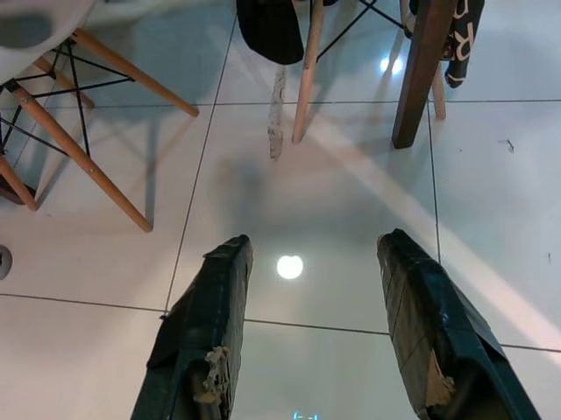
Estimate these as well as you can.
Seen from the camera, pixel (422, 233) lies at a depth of 725 millimetres.
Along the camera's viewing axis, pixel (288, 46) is 608 millimetres out.
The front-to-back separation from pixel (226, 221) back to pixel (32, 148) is 171 millimetres.
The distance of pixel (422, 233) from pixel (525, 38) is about 585 millimetres.
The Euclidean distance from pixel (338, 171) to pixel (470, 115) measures 330 millimetres.
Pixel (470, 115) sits 817 millimetres from the camera.
